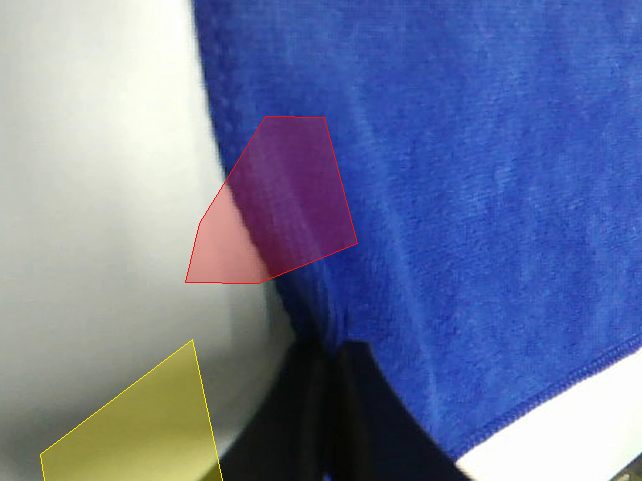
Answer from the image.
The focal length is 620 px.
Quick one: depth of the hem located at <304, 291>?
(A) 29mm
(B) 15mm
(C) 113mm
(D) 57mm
(C)
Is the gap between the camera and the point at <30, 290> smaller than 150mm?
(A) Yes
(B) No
(A)
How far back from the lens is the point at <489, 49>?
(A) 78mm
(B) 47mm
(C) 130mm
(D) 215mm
(C)
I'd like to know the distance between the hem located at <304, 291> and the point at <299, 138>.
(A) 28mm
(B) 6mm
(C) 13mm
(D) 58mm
(A)
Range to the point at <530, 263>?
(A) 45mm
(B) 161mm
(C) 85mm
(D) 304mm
(B)
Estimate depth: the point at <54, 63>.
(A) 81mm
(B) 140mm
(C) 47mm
(A)
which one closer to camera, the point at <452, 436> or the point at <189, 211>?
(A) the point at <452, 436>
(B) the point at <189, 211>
(B)
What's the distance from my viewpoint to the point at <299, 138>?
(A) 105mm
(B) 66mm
(A)
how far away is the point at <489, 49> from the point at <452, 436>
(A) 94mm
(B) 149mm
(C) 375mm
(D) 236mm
(A)
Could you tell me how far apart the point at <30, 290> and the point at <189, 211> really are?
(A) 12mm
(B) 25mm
(B)
